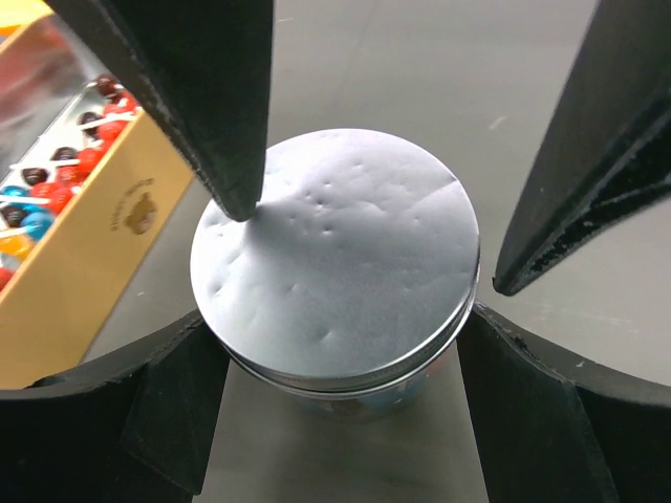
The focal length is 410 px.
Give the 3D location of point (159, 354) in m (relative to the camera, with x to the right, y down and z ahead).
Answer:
(-0.041, 0.023, 0.091)

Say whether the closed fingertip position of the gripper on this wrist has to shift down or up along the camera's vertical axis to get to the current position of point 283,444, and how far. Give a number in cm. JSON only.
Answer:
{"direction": "down", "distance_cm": 5.4}

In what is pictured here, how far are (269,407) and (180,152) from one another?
0.359 feet

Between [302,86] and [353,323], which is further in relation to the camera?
[302,86]

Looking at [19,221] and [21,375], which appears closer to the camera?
[21,375]

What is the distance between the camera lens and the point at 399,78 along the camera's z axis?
0.787ft

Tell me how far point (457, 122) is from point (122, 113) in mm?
188

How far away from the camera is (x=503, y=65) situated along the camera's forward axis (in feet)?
0.767

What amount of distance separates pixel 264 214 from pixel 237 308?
0.029 metres

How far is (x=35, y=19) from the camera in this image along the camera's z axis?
0.810 ft

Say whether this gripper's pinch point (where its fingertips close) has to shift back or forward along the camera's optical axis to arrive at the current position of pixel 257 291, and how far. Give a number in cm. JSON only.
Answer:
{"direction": "back", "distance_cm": 4.2}

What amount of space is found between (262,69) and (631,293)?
162 millimetres

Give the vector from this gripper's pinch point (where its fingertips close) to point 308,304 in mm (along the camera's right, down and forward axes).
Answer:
(-9, -6, -45)

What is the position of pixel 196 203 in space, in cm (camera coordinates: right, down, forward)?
(-7.6, -2.6, 21.6)

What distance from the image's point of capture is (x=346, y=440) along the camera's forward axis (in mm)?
153

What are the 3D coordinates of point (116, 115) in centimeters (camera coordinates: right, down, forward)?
(-12.5, -7.6, 22.6)

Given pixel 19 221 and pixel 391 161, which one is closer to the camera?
pixel 391 161

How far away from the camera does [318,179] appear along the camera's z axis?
124mm

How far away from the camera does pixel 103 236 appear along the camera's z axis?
176 millimetres

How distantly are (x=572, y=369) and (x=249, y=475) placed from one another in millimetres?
123

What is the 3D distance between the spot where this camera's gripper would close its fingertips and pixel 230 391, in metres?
0.062

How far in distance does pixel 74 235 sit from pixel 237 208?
0.094 m

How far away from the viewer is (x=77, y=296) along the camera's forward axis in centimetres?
17.1

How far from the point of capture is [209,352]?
12.0 centimetres

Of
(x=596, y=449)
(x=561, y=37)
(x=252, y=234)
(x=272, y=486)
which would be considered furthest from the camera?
(x=561, y=37)

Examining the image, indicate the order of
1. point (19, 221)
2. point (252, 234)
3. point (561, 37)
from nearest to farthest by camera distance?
point (252, 234), point (19, 221), point (561, 37)

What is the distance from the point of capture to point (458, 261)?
105 mm
